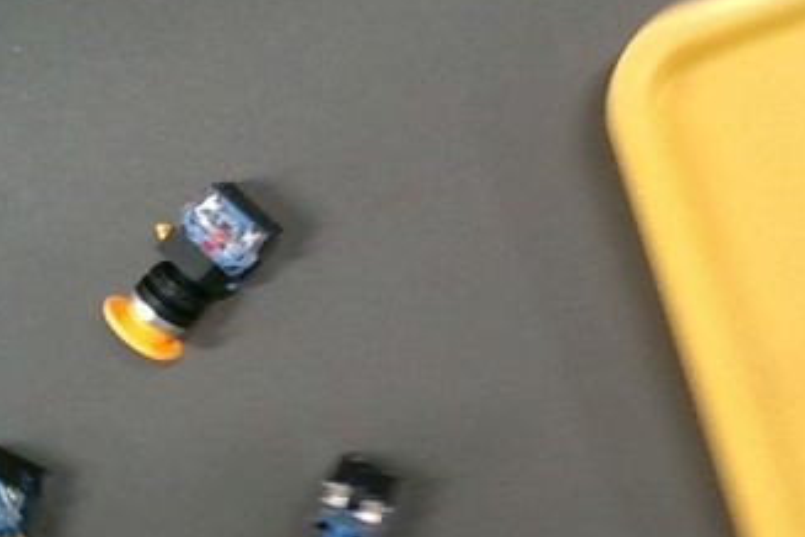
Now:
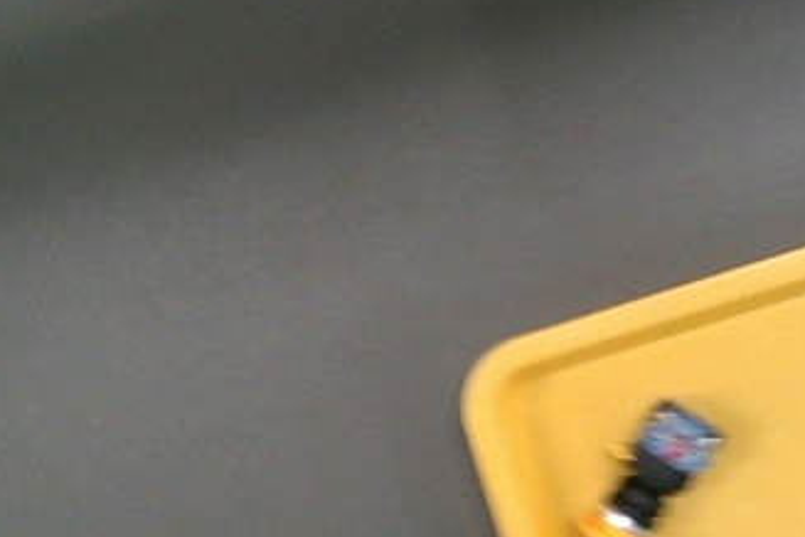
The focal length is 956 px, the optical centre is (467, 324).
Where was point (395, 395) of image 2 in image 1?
[504, 106]
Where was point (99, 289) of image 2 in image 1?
out of view
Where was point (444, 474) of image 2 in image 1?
[568, 202]
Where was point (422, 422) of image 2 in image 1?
[539, 138]
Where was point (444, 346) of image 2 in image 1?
[566, 39]
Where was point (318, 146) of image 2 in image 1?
out of view
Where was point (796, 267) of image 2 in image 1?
out of view
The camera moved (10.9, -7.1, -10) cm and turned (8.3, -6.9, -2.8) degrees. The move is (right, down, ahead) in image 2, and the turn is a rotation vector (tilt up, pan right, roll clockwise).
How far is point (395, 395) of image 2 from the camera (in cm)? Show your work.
Match in image 1: (504, 106)
Lens distortion: small
Corrected for the turn = (504, 106) rotated by (-8.3, 6.9, 2.8) degrees = (626, 251)
Disparity in x = 626 - 395 = 231 px
Pixels from centre = 626 - 467 = 159 px
Depth = (focal length × move right - pixels from centre × move ahead) / disparity = (956 × 10.9 - 159 × (-10)) / 231 = (10420.4 - (-1590)) / 231 = 12010.4 / 231 = 52.0 cm
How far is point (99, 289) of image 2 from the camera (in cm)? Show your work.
Match in image 1: out of view, so can't triangulate
Depth by eye ≈ 54.3 cm
